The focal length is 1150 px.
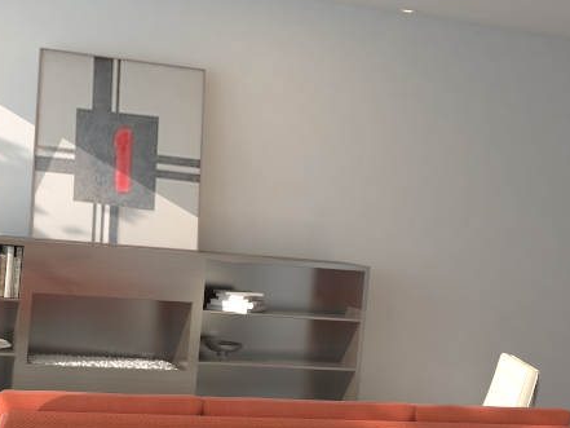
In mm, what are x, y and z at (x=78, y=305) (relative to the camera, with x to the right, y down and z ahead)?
(-1389, 617, 7663)

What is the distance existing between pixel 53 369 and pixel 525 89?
452 centimetres

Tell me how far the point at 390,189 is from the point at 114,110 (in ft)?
7.68

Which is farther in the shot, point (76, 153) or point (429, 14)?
point (429, 14)

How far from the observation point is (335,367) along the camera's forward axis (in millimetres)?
8292

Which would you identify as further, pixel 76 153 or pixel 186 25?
pixel 186 25

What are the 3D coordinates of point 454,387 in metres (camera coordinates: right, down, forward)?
(1.39, 1.43, 9.39)

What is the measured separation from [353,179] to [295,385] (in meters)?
1.68

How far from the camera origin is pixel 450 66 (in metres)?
9.30

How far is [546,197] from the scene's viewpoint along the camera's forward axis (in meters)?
9.64

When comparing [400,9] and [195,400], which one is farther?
[400,9]

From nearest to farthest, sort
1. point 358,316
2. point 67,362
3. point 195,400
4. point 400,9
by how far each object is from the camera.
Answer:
point 195,400 → point 67,362 → point 358,316 → point 400,9

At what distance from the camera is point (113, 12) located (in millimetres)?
8368

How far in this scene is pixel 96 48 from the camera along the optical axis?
833cm

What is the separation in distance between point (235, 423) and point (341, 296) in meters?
5.10

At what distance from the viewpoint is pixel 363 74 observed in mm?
9046

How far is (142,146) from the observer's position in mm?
8212

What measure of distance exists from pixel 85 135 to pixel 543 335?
4223mm

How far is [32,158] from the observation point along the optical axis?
26.9 feet

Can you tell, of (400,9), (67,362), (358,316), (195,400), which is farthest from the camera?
(400,9)

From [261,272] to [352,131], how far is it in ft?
4.42

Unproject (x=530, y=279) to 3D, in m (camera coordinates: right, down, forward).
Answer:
(2.06, 0.55, 9.61)

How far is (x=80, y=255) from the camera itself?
765 centimetres
